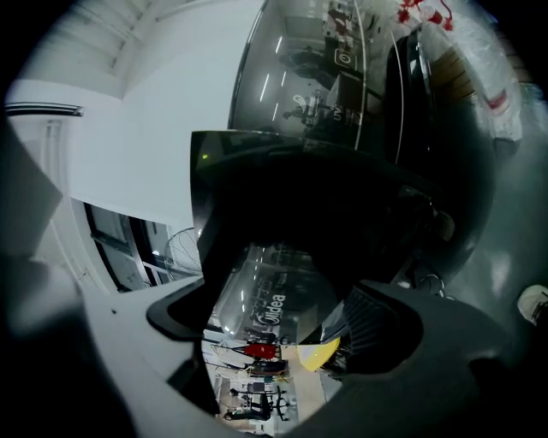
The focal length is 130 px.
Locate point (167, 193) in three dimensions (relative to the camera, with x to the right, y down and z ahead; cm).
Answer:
(-87.8, -18.0, 87.1)

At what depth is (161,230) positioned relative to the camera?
4.725 ft

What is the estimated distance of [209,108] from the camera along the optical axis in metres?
0.682

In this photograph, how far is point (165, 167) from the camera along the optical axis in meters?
0.798

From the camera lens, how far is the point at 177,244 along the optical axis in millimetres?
1419

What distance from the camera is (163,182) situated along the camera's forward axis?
0.837 m

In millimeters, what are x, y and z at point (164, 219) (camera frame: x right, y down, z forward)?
(-972, 33, 939)

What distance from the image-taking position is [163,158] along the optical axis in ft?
2.539

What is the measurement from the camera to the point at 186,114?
678mm

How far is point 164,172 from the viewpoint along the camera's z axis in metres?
0.812

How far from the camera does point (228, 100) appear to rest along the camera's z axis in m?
0.674

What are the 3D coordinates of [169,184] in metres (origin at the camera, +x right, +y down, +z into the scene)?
(-0.833, -0.250, 0.847)
